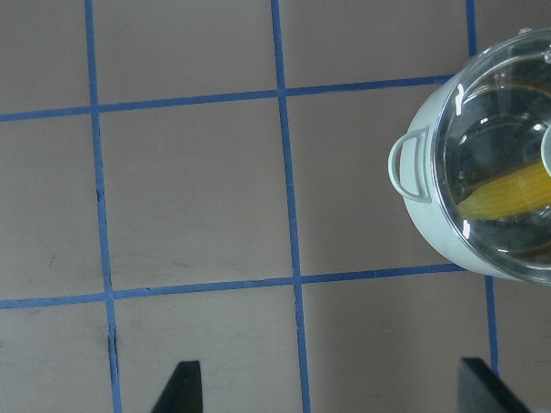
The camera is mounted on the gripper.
Operator: would 60cm of forward travel leave the gripper short of the pot located at (419, 217)
[A] No [B] Yes
Robot: A
Operator: Please give the horizontal and the vertical move that line up the jaws with the pot located at (419, 217).
[A] right 13cm, then up 3cm [B] left 13cm, then down 3cm [C] right 13cm, then down 3cm [D] left 13cm, then up 3cm
Robot: A
